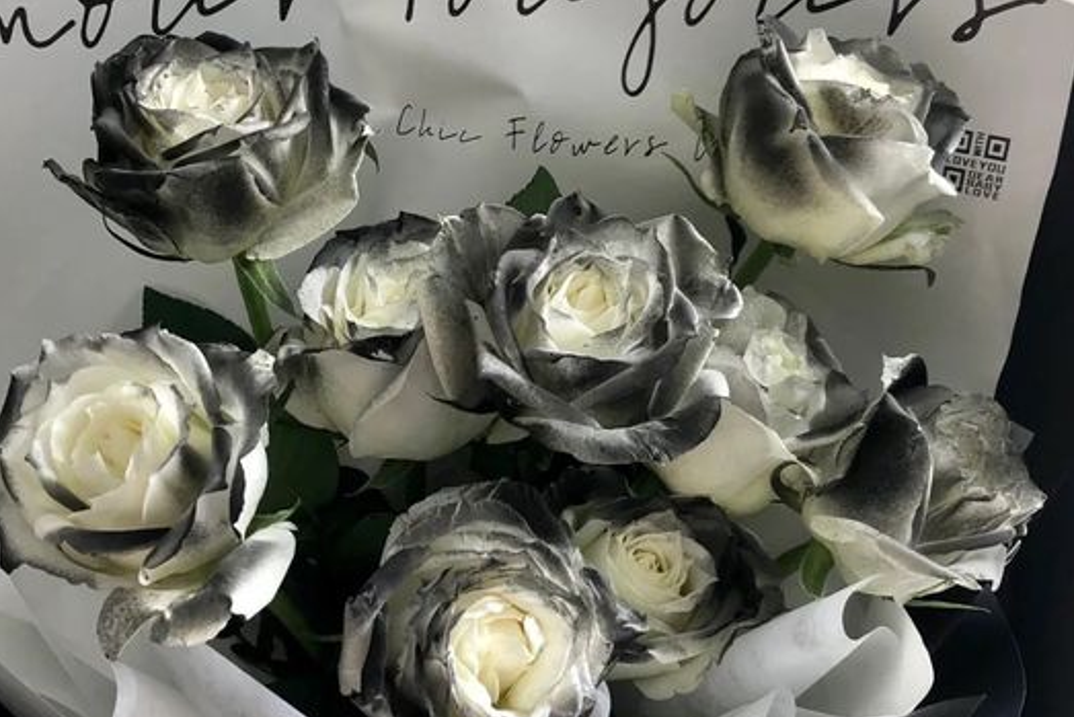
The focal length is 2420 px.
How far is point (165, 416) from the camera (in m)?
0.528
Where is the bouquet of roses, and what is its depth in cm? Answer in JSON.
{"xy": [500, 477], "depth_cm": 61.2}
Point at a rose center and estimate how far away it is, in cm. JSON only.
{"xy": [504, 662], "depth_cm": 53.3}
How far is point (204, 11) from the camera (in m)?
0.644
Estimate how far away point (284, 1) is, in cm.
64.3
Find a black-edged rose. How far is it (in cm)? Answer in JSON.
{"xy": [138, 479], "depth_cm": 52.6}
